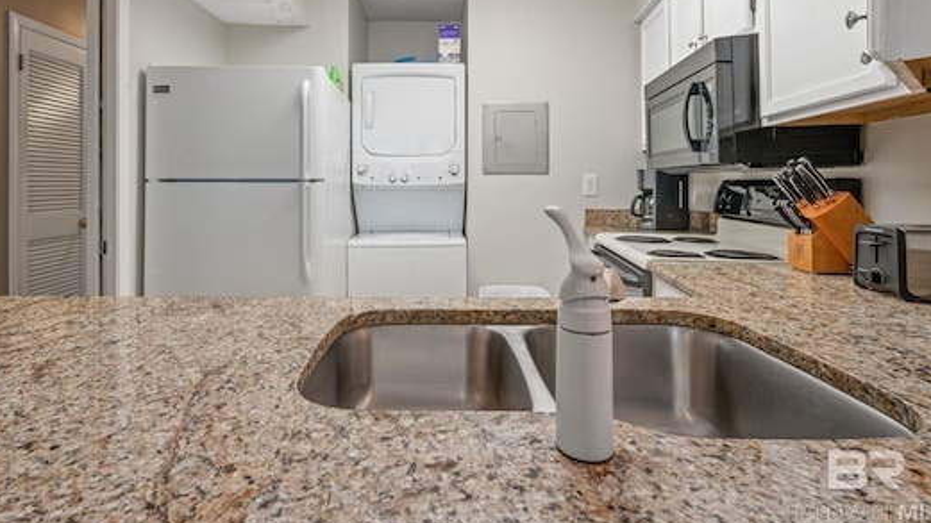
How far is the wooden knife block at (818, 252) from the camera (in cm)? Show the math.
Edge pixels: (787, 261), (851, 264)
Real size ~ 18.3 cm
Apparent size = sqrt((851 - 787)**2 + (264 - 261)**2) = 64 px
Focal length ~ 520 px
Depth = focal length * real size / apparent size = 520 * 18.3 / 64 = 148.7 cm
